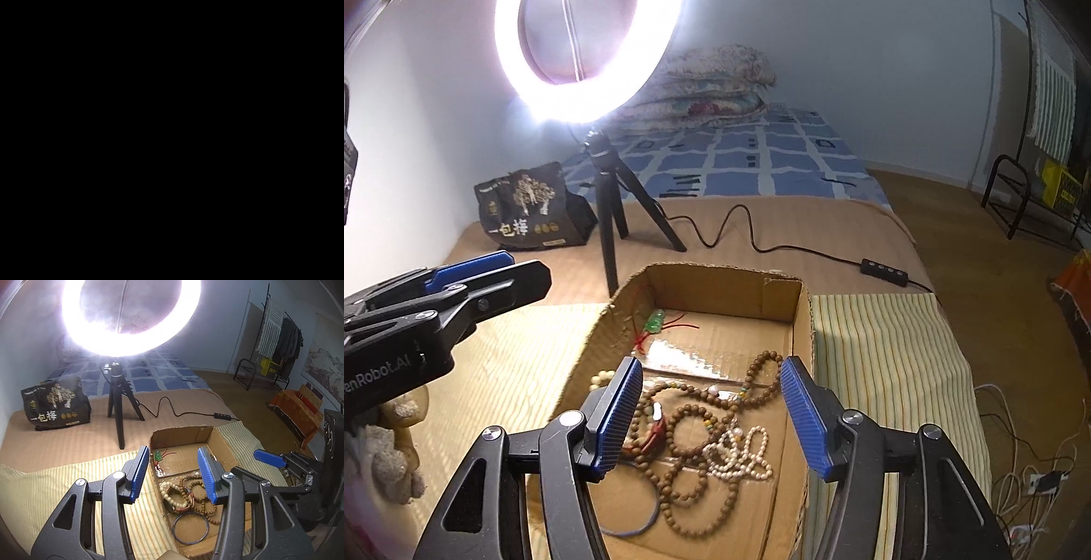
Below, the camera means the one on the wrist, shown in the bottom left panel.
Is it the spot at pixel (x=205, y=393) or the open cardboard box seen at (x=223, y=443) that's farther from the camera?
Answer: The spot at pixel (x=205, y=393), I'd say.
What's the depth to the spot at pixel (x=204, y=333)?
Answer: I'd estimate 144.7 centimetres.
Measure how far the open cardboard box seen at (x=223, y=443) and the black tripod seen at (x=120, y=400) are from each other.
Answer: I'd say 25.9 centimetres.
